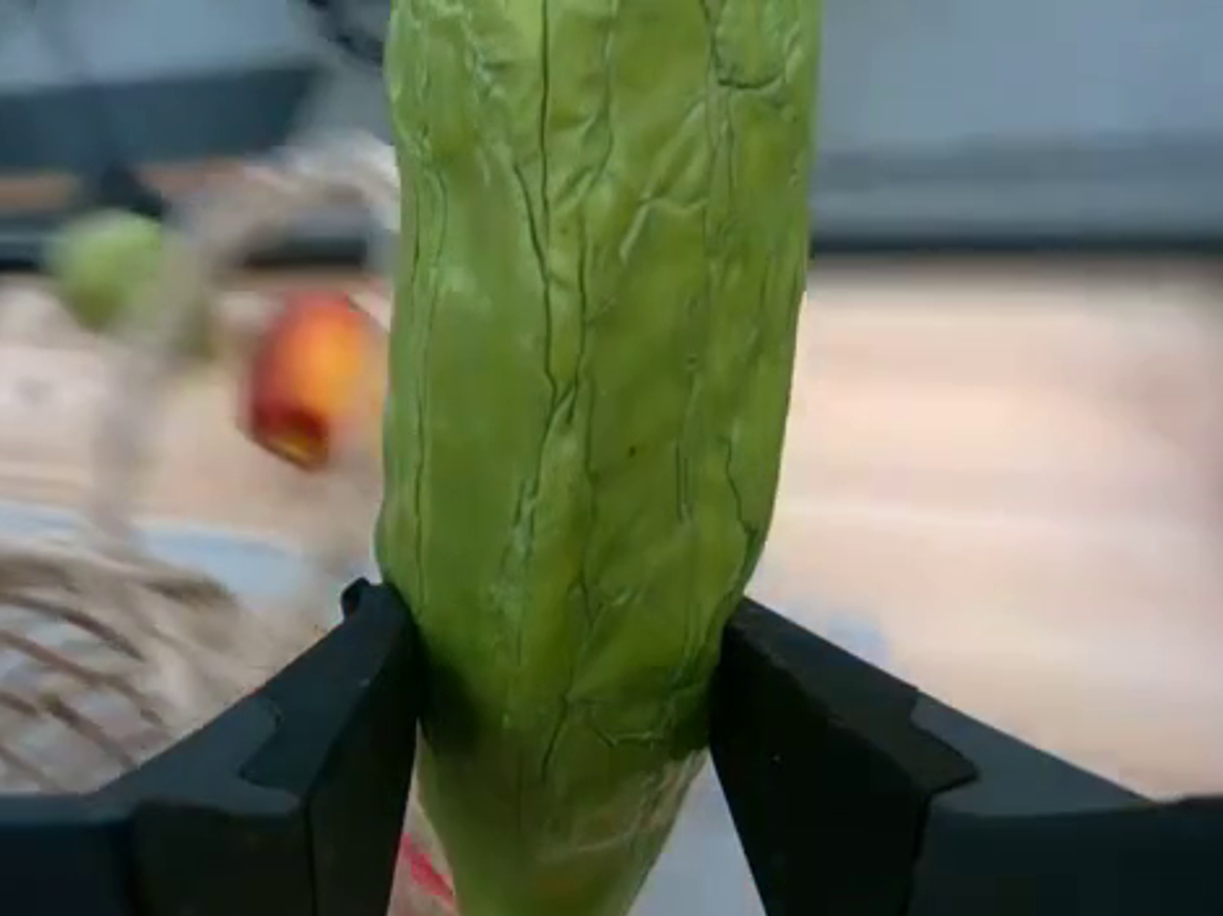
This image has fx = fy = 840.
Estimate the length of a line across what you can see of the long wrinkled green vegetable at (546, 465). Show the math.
True span: about 4.2 cm
Edges: (382, 462), (775, 471)
Span in the image = sqrt((775 - 382)^2 + (471 - 462)^2) = 393 px
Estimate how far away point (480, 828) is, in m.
0.098
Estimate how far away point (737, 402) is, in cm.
8.2
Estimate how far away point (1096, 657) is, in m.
0.321
